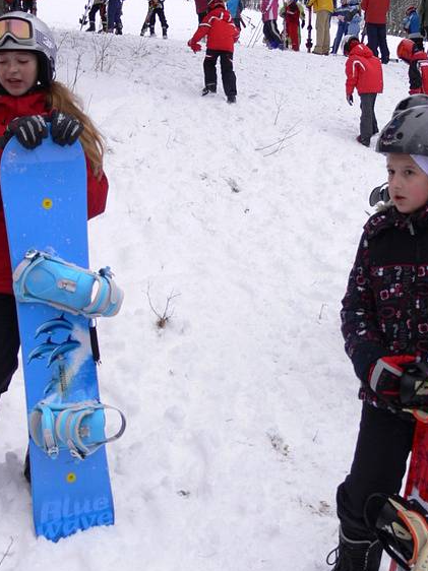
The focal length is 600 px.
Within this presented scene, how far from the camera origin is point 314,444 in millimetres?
3139

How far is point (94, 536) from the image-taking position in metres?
2.32

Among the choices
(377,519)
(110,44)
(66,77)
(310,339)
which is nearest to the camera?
(377,519)

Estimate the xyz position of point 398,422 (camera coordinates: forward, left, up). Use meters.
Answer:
(1.93, -0.60, -0.45)

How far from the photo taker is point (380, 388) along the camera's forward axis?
1748 mm

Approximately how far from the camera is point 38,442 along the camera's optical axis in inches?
88.8

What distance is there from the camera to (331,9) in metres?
14.8

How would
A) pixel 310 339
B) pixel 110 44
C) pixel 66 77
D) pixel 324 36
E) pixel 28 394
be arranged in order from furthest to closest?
pixel 324 36, pixel 110 44, pixel 66 77, pixel 310 339, pixel 28 394

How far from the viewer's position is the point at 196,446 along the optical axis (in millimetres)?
2975

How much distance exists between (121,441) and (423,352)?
163 cm

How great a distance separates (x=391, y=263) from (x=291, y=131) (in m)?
5.93

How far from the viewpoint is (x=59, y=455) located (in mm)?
2346

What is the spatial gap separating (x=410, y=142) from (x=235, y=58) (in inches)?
390

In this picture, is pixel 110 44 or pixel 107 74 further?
pixel 110 44

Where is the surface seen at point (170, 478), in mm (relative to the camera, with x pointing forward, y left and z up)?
(2732, 204, -898)

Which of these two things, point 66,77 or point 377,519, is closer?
point 377,519

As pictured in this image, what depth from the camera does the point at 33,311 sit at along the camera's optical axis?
7.52 feet

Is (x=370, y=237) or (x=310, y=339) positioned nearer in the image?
(x=370, y=237)

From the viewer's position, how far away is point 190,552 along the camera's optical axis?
234cm

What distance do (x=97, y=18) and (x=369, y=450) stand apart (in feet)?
94.6

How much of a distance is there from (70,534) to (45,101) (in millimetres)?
1747

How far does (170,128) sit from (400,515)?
543 cm

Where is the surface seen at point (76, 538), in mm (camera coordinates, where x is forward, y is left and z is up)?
(2297, 541, -999)
